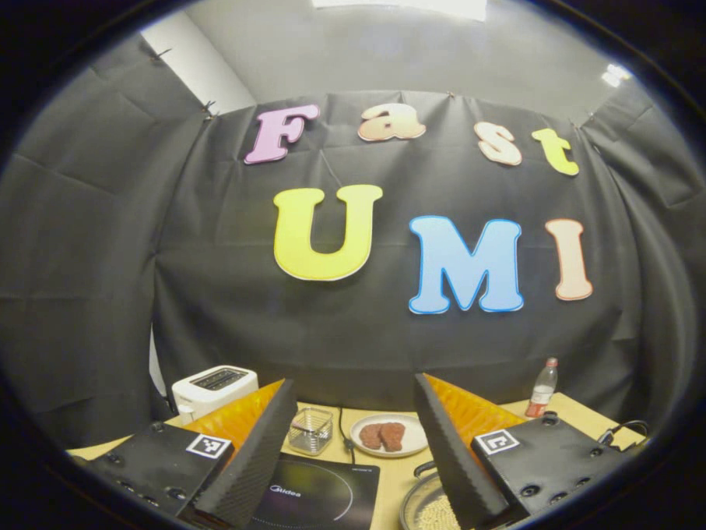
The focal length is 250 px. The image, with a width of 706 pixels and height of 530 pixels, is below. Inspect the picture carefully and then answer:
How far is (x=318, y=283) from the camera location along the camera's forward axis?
73.3cm

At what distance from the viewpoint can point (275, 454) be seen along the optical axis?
8.3 centimetres

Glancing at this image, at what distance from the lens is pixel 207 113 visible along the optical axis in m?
1.001

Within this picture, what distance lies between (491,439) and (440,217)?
29.50 inches

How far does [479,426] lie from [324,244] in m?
0.717

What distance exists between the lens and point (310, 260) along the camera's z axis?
0.744 meters

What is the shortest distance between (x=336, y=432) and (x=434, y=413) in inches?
23.43

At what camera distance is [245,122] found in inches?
36.84

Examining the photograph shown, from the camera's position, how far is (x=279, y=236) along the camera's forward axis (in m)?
0.765

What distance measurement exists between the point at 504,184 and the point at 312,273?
29.58 inches

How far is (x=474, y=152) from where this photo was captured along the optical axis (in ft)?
2.494

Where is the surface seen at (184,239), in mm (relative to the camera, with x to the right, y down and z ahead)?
(-641, -116, 791)

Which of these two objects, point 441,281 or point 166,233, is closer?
point 441,281

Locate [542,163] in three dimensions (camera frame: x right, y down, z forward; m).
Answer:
(0.787, -0.486, 0.721)

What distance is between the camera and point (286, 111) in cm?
92.0

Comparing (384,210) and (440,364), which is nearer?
(440,364)

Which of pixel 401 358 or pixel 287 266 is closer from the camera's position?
pixel 401 358
